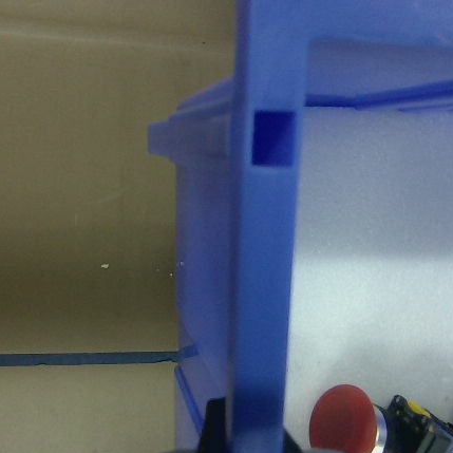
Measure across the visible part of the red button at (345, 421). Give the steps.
True size: about 3.0 cm
Edges: (312, 408), (377, 434)
Apparent size = sqrt((377 - 312)^2 + (434 - 408)^2) = 70 px
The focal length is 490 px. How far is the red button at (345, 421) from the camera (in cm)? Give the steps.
Distance from the camera = focal length * true size / apparent size = 490 * 3.0 / 70 = 21.0 cm
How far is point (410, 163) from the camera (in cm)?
21.8
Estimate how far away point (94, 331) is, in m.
0.375
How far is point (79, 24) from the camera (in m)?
0.325
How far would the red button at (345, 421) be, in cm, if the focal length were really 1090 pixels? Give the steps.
Distance from the camera = focal length * true size / apparent size = 1090 * 3.0 / 70 = 46.7 cm
